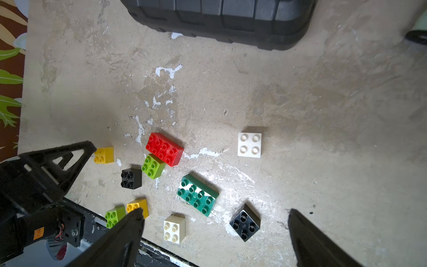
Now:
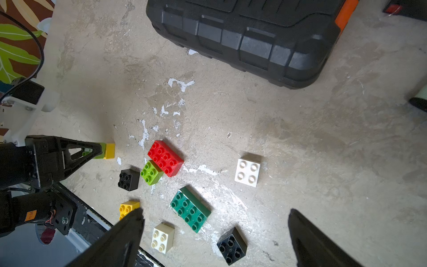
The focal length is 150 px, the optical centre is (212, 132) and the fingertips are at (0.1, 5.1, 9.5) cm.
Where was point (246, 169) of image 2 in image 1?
[248, 142]
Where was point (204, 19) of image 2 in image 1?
out of view
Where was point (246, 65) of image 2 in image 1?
[231, 31]
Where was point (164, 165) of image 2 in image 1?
[164, 155]
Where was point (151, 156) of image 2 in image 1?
[149, 149]
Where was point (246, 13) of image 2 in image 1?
out of view
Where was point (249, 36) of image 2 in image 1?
out of view
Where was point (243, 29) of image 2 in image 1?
out of view
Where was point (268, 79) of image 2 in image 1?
[257, 44]
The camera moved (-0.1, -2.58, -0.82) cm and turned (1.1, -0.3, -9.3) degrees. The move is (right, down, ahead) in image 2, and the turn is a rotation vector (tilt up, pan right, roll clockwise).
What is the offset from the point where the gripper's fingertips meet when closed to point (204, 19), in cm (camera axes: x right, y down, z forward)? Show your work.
In image 1: out of view, so can't triangulate
Estimated depth ≈ 19.7 cm
Right of the camera ≈ -1.1 cm
Down from the camera ≈ -13.9 cm
From the fingertips = (right, down, depth) − fingertips = (-1.1, -13.9, 19.7) − (0.1, 5.1, 9.5) = (-1.2, -19.0, 10.2) cm
Would closing now pinch that exact spot? no
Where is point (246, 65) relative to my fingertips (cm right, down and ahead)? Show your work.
In image 1: (231, 31)
Lens distortion: small, but non-square pixels can throw off triangulation
Estimated depth ≈ 20.4 cm
Right of the camera ≈ 4.6 cm
Down from the camera ≈ -8.6 cm
From the fingertips = (right, down, depth) − fingertips = (4.6, -8.6, 20.4) − (0.1, 5.1, 9.5) = (4.5, -13.7, 10.9) cm
Would closing now pinch that exact spot? no
